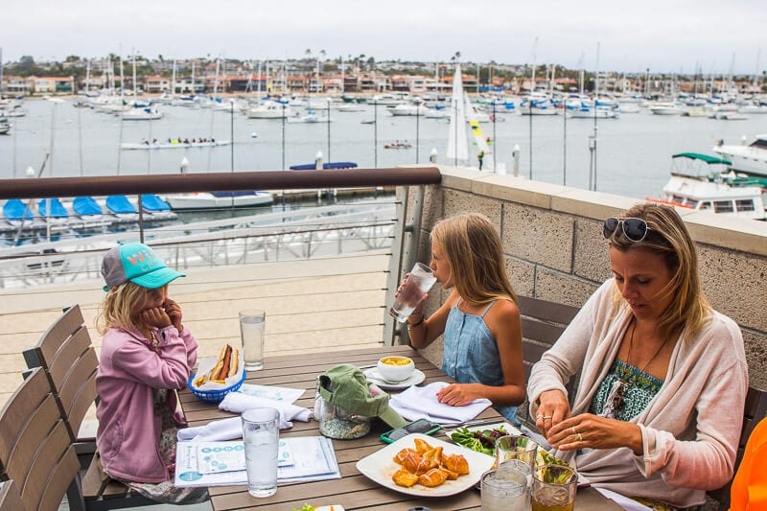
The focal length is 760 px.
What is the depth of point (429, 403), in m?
2.168
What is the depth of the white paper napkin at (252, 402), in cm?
216.4
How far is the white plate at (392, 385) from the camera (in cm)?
239.8
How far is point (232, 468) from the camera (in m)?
1.808
